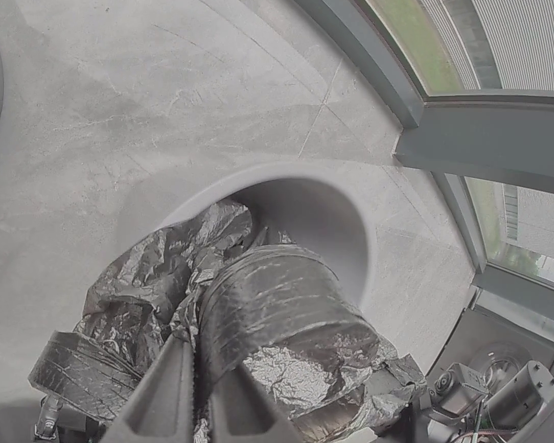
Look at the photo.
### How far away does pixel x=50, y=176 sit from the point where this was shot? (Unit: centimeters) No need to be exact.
Looks like 24 centimeters.

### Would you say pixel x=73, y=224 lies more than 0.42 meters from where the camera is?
No

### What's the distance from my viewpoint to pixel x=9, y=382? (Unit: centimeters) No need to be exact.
The camera is 26 centimeters from pixel x=9, y=382.

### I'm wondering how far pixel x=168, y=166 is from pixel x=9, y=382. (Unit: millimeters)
Somewhere around 472 millimeters.

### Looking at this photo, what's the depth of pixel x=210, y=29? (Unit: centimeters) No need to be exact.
About 31 centimeters from the camera.

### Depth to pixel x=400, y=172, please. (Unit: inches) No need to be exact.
It's roughly 26 inches from the lens.

